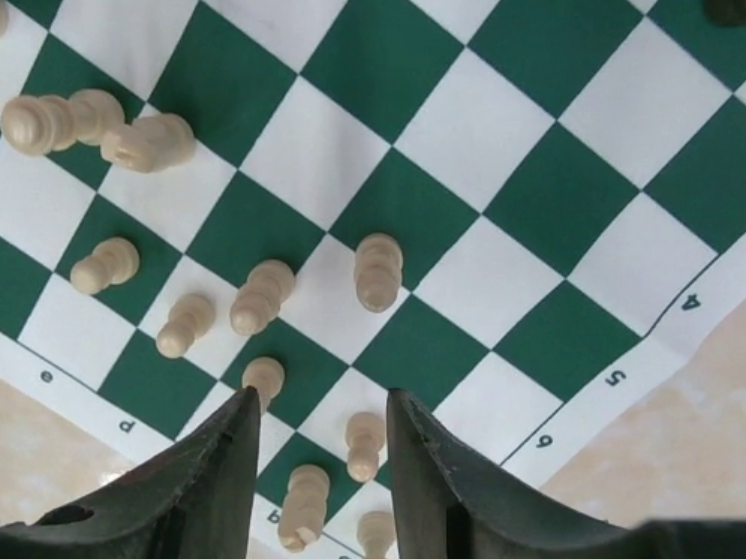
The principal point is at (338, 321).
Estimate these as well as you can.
**Question:** hey, could you tell me where the smooth cream-white pawn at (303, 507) is compared to the gripper's fingertips? i'd like x, y, z in cm, with the camera's axes being x right, y down, z forward.
**Answer:** (-1.0, 5.0, 7.3)

